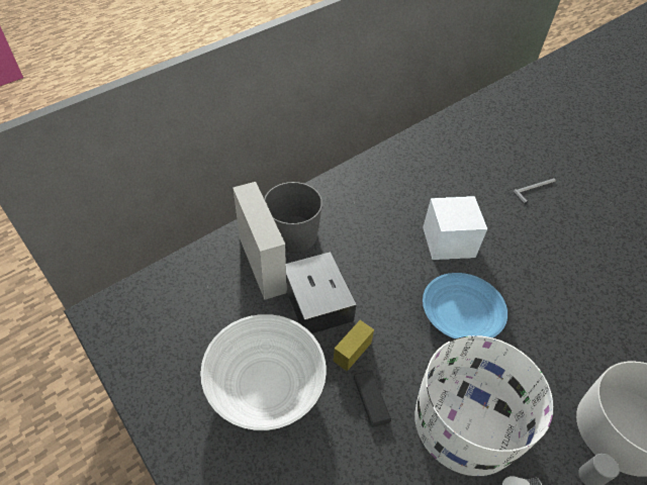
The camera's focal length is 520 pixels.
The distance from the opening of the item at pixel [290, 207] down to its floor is 6.4 cm.
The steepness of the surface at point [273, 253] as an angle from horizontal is 89 deg.
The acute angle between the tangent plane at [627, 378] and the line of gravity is 3 deg.
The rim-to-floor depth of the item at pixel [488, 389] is 8.5 cm.
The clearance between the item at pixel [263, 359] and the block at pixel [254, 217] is 5.1 cm.
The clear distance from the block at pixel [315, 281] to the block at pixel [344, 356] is 1.8 cm.
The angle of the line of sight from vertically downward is 40 deg.
